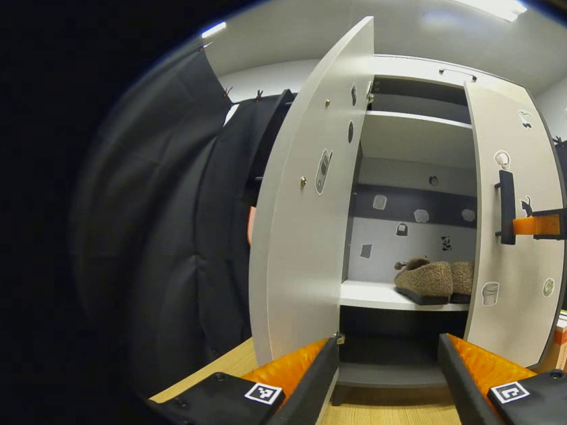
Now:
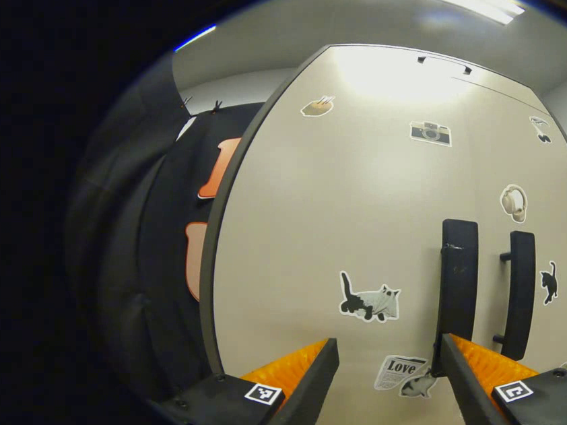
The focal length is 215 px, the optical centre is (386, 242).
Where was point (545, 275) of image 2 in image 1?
[527, 203]
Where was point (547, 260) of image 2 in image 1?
[528, 195]
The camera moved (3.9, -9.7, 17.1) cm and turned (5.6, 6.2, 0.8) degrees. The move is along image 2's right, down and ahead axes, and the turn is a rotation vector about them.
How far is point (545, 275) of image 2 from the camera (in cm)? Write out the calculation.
In image 1: (527, 203)
Lens distortion: too large to triangulate
Depth ≈ 20.5 cm
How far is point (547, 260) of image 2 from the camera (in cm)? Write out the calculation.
In image 1: (528, 195)
Lens distortion: too large to triangulate
Depth ≈ 21.0 cm
